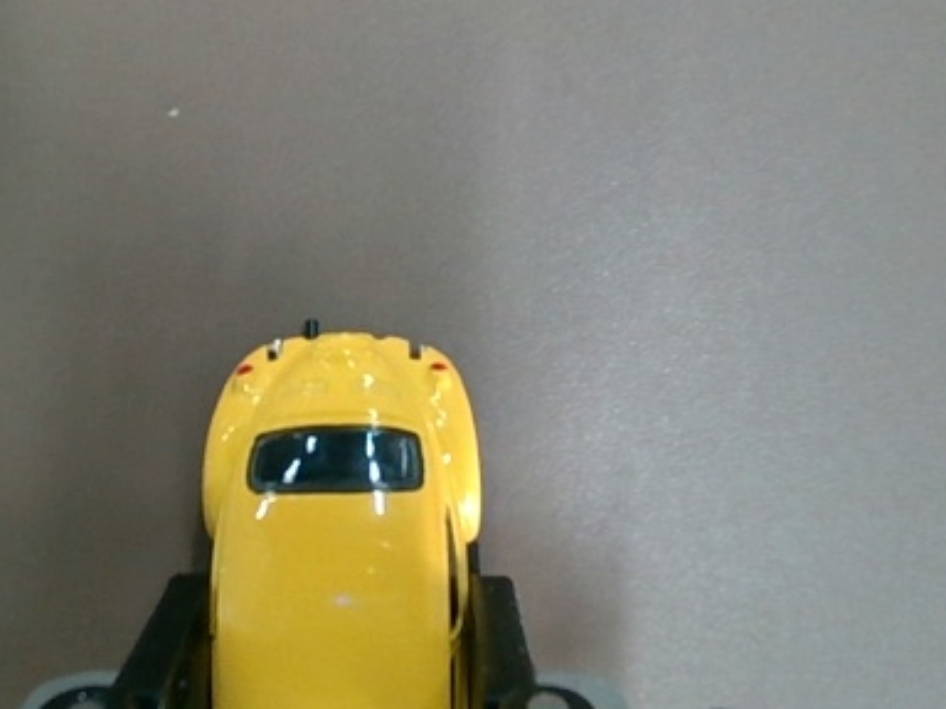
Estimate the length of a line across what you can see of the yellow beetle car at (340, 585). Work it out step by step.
Actual size ≈ 3.7 cm
Edges: (212, 584), (466, 586)
Size in the image = √((466 - 212)² + (586 - 584)²) = 254 px
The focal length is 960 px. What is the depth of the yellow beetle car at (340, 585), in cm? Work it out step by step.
Depth = focal length × actual size / size in the image = 960 × 3.7 / 254 = 14.0 cm
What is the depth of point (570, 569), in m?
0.169
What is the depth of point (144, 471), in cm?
17.2
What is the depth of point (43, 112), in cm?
18.1
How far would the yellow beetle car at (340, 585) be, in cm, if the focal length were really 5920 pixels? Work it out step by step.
Depth = focal length × actual size / size in the image = 5920 × 3.7 / 254 = 86.2 cm
